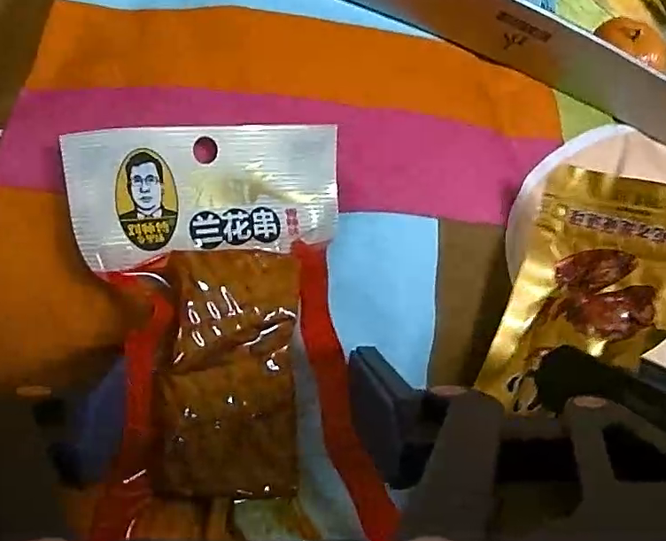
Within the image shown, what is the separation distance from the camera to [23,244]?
0.15 m

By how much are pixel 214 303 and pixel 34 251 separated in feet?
0.16

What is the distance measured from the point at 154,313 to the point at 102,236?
0.02 m

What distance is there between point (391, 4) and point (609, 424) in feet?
0.61

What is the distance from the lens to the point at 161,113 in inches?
7.32

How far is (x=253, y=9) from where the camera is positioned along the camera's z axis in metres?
0.22

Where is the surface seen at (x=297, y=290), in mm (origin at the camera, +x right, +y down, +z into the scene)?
(-9, 5, 167)

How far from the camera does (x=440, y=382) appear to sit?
19.4cm

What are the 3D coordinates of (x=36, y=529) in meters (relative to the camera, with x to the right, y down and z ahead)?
(-0.031, 0.029, 0.062)

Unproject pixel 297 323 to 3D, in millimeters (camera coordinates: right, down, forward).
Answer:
(-9, 13, 163)

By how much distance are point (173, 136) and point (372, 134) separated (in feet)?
0.23

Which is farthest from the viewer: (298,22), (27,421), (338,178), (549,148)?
(549,148)

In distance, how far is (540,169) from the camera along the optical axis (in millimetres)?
239

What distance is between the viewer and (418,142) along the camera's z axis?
0.715 ft

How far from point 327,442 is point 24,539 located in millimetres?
98

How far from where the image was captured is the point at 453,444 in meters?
0.09

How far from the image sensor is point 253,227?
6.75 inches

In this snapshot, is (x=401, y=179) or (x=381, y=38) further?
(x=381, y=38)

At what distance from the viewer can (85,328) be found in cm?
15.4

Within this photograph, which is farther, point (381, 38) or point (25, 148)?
point (381, 38)

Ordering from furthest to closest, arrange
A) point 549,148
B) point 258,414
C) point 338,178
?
point 549,148 → point 338,178 → point 258,414

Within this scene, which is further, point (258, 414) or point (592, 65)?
point (592, 65)

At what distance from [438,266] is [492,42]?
97 millimetres
